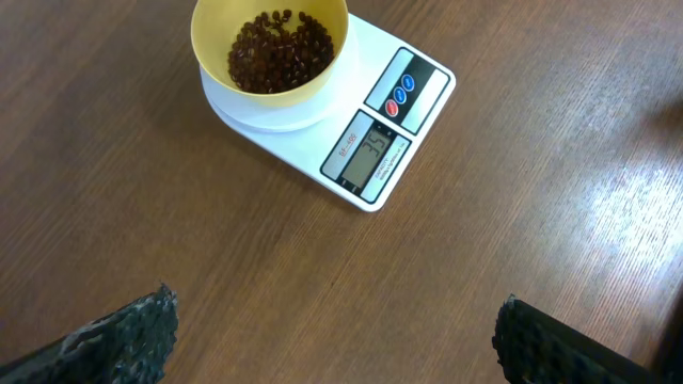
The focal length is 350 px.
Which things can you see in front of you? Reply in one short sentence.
I can see a yellow bowl of small brown pieces, a white digital scale, a wooden surface and my two dark gripper fingers.
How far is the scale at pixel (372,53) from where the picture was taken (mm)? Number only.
318
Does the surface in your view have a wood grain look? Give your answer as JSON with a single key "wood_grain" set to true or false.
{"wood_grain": true}
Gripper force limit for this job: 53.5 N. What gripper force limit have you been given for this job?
53.5 N
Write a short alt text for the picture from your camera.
Yellow bowl on a digital kitchen scale
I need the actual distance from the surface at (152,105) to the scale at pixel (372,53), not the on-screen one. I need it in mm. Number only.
223
